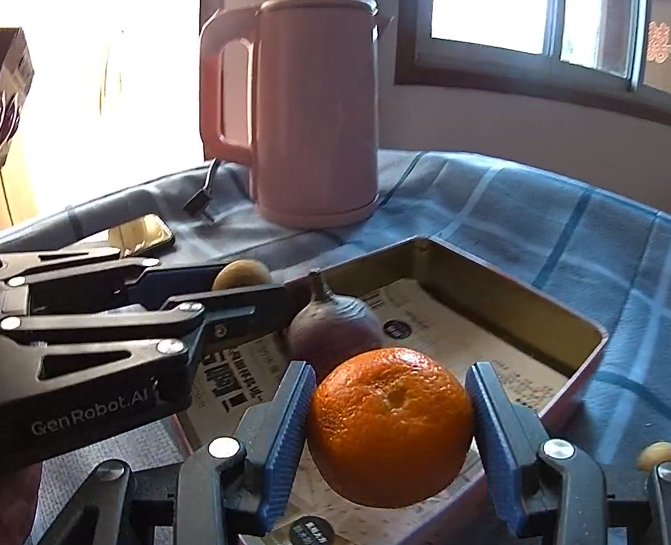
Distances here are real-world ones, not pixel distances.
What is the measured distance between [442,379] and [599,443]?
139 mm

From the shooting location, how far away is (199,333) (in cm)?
11.7

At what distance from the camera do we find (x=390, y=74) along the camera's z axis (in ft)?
3.380

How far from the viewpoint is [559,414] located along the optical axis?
152 mm

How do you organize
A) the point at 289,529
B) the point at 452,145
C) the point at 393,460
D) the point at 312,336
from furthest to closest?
the point at 452,145 > the point at 312,336 > the point at 289,529 > the point at 393,460

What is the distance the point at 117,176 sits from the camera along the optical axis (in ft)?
3.477

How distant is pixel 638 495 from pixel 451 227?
1.093 feet

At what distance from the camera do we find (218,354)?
219 mm

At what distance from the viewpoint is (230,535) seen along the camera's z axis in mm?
59

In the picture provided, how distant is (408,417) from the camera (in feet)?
0.297

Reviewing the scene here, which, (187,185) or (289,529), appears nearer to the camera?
(289,529)

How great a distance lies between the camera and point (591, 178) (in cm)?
133.6

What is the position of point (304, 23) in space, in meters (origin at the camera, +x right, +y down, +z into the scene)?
(-0.034, -0.224, 0.309)

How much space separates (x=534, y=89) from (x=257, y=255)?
48.01 inches

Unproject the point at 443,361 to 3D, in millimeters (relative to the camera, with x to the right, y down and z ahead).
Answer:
(64, 54, 229)

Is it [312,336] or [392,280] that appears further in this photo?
[392,280]

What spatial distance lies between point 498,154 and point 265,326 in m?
1.280

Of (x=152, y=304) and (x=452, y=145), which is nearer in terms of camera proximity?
(x=152, y=304)

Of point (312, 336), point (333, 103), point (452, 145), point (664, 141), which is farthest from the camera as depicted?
point (664, 141)

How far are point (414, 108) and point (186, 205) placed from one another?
0.903 meters

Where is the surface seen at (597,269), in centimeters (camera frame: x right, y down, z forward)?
(21.5, -0.2, 27.8)

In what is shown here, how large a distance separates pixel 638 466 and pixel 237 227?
38.5 cm

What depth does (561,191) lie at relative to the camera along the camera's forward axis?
347 mm
